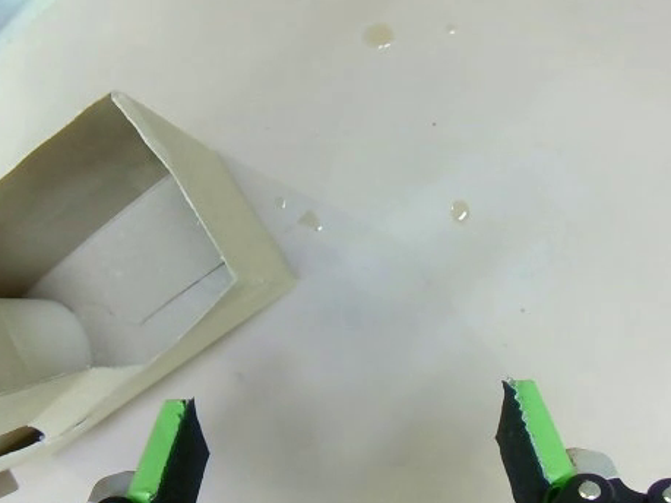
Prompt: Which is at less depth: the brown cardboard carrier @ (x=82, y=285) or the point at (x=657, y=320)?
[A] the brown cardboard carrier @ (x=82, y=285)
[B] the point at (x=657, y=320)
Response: B

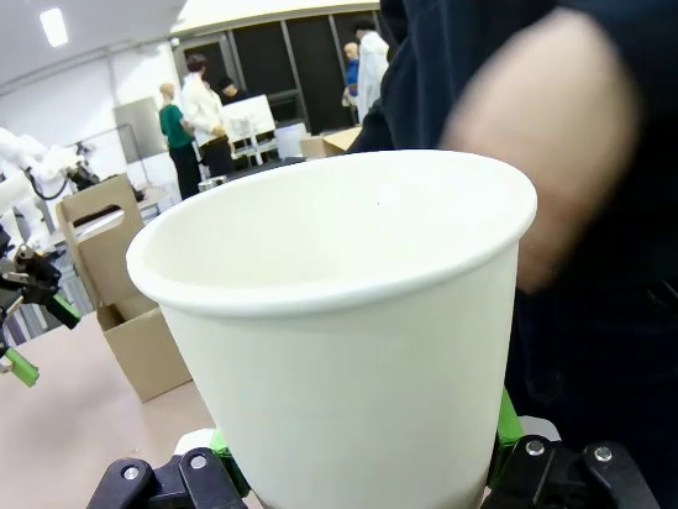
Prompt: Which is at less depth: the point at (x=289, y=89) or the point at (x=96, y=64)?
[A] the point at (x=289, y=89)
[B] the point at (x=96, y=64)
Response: B

